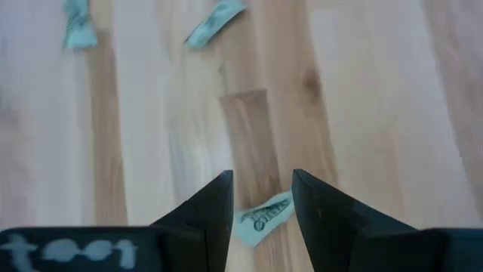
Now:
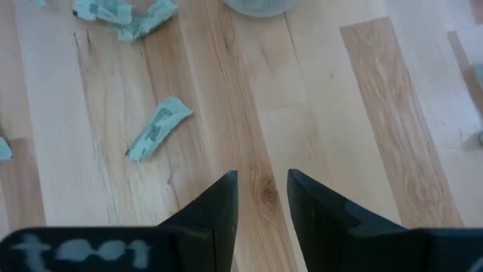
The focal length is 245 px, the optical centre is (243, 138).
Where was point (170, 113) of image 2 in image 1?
[227, 9]
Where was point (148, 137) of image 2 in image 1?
[205, 25]
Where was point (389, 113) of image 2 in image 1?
[451, 15]
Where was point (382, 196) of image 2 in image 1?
[431, 98]
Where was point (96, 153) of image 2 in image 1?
[161, 42]
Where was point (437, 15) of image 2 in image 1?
out of view
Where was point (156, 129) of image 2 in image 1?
[213, 19]
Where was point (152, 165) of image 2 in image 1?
[207, 54]
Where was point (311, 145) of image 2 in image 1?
[359, 43]
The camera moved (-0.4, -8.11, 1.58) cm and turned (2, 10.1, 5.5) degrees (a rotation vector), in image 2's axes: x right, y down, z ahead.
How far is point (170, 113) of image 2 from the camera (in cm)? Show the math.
In image 1: (227, 9)
Lens distortion: small
Without the rotation = (227, 9) rotated by (-2, -10.1, -5.5) degrees = (171, 20)
Shift in y = 20 - 113 = -93 px
Pixels from centre = 20 - 138 = -118 px
Depth = (focal length * move down - pixels from centre * move ahead) / shift = (245 * (-8.11) - (-118) * 1.58) / (-93) = (-1986.95 - (-186.44)) / (-93) = -1800.51 / (-93) = 19.4 cm
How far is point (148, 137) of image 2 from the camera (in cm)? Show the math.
In image 1: (205, 25)
Lens distortion: small
Without the rotation = (205, 25) rotated by (-2, -10.1, -5.5) degrees = (149, 36)
Shift in y = 36 - 137 = -101 px
Pixels from centre = 36 - 138 = -102 px
Depth = (focal length * move down - pixels from centre * move ahead) / shift = (245 * (-8.11) - (-102) * 1.58) / (-101) = (-1986.95 - (-161.16)) / (-101) = -1825.79 / (-101) = 18.1 cm
